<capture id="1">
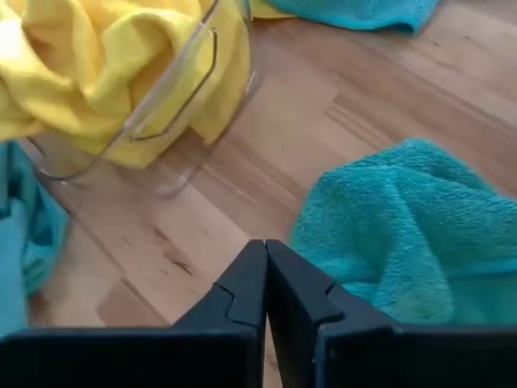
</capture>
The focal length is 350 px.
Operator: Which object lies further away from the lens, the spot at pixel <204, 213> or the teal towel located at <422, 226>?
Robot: spot at pixel <204, 213>
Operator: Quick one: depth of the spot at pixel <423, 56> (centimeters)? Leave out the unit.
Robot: 25.4
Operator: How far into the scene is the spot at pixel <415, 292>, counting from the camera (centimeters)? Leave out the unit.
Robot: 18.8
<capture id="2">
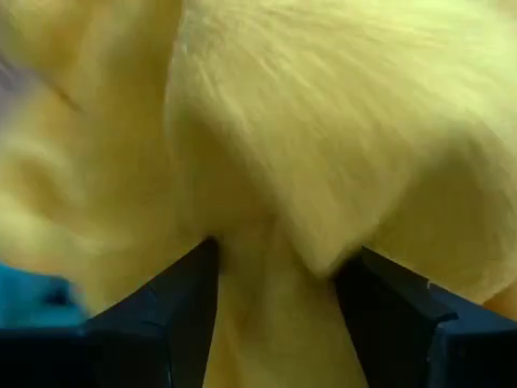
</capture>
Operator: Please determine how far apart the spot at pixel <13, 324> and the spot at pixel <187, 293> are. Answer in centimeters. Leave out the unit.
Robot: 18.0
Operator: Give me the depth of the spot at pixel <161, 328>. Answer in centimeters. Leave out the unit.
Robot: 5.6
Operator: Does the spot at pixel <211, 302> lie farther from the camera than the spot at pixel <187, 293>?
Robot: Yes.
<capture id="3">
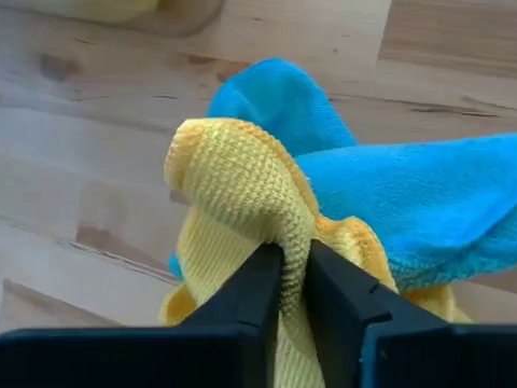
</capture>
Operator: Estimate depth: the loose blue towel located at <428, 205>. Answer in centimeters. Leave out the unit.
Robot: 15.6
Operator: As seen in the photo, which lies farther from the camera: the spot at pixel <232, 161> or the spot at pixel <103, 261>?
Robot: spot at pixel <103, 261>
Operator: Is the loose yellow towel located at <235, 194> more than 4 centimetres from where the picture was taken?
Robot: Yes.
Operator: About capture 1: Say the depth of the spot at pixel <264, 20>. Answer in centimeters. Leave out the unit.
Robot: 29.5
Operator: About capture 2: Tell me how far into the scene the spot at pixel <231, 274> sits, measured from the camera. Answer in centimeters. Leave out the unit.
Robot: 10.3
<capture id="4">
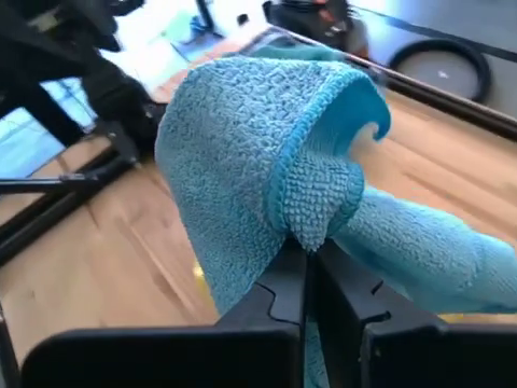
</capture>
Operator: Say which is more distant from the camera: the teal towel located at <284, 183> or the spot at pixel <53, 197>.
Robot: spot at pixel <53, 197>
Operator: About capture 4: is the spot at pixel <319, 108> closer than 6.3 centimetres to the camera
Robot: No.
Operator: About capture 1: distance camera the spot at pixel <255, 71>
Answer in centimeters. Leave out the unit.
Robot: 28.7
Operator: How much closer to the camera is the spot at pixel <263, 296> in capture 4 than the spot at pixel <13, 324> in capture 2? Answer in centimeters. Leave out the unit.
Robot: 12.0
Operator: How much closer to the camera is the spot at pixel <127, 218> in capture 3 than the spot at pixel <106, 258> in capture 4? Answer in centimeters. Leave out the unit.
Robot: 35.5
